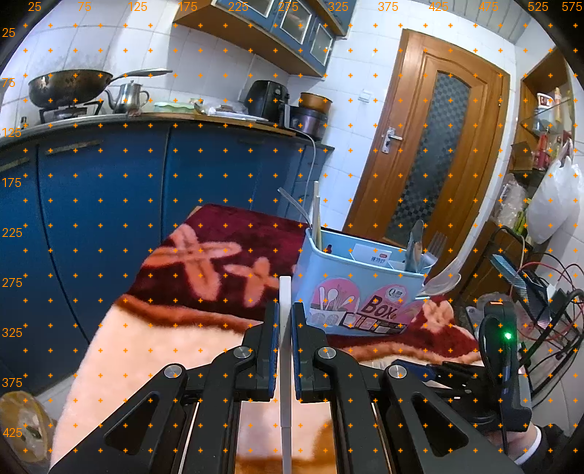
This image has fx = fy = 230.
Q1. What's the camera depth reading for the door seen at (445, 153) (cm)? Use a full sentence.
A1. The camera sees the door seen at (445, 153) at a depth of 108.4cm.

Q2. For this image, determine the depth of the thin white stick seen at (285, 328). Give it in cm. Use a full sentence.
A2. Relative to the camera, the thin white stick seen at (285, 328) sits at a depth of 11.4cm.

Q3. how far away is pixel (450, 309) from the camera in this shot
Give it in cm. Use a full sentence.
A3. Pixel (450, 309) sits 37.6cm from the camera.

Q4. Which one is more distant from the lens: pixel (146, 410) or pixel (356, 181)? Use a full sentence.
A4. Between pixel (146, 410) and pixel (356, 181), the one lying at greater depth is pixel (356, 181).

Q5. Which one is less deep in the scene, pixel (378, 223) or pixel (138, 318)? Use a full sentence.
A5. Comparing pixel (378, 223) and pixel (138, 318), the smaller distance from the camera belongs to pixel (138, 318).

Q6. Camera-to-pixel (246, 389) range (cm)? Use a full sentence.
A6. From the lens, pixel (246, 389) is about 6.6cm away.

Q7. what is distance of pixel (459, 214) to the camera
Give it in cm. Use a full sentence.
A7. The z-distance from the camera to pixel (459, 214) is 116.7cm.

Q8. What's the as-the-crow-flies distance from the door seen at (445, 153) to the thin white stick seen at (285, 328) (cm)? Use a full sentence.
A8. The distance separating the door seen at (445, 153) and the thin white stick seen at (285, 328) is roughly 155.1cm.

